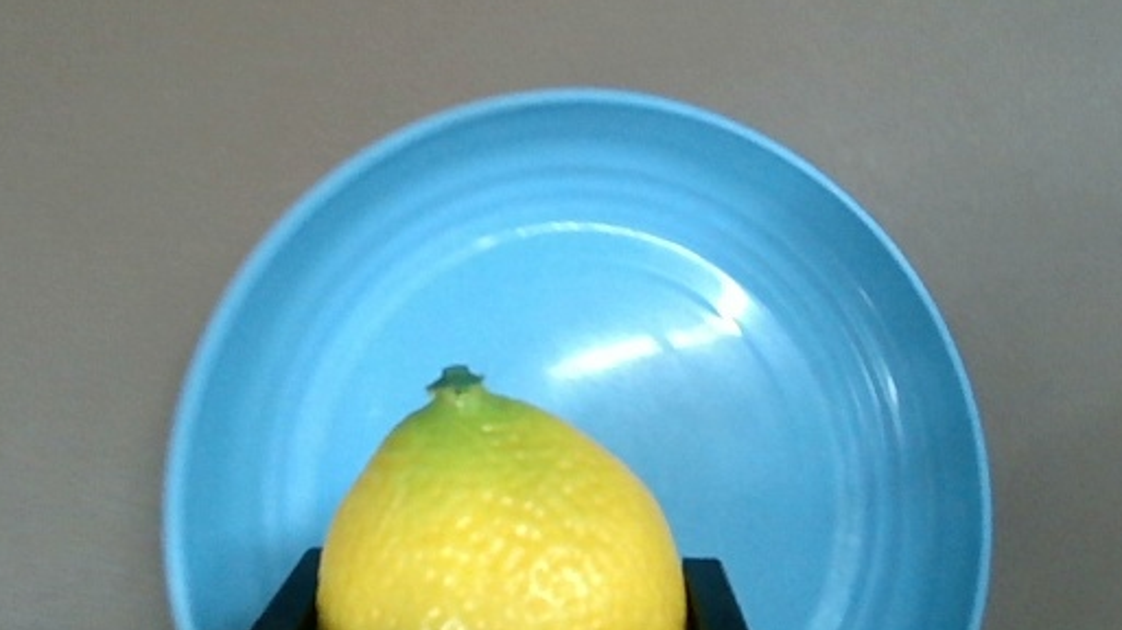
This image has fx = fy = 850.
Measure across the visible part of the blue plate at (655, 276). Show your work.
Real size ≈ 19.1 cm
Opposite edges: (203, 343), (979, 426)
Size in pixels = √((979 − 203)² + (426 − 343)²) = 780 px
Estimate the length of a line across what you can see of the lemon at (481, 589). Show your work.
Real size ≈ 5.6 cm
Opposite edges: (318, 589), (683, 589)
Size in pixels = 683 − 318 = 365 px
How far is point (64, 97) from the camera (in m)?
0.223
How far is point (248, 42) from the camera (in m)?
0.234
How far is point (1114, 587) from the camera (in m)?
0.244
